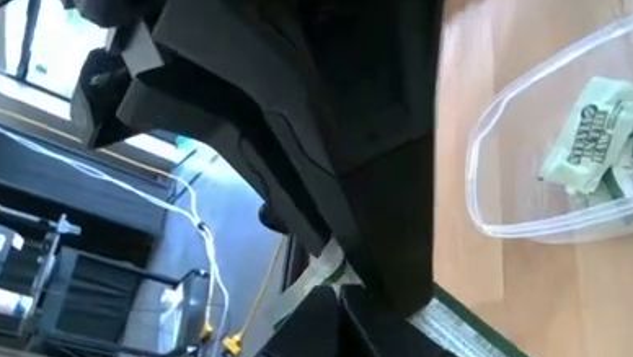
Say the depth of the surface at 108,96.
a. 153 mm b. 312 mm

a

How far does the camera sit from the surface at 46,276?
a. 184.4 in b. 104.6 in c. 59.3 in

b

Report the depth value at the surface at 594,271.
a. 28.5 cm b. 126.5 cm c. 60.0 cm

a

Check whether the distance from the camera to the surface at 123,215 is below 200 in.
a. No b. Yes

b

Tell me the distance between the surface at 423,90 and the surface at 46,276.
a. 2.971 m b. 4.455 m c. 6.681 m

a

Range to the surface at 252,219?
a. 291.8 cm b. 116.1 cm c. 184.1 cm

a

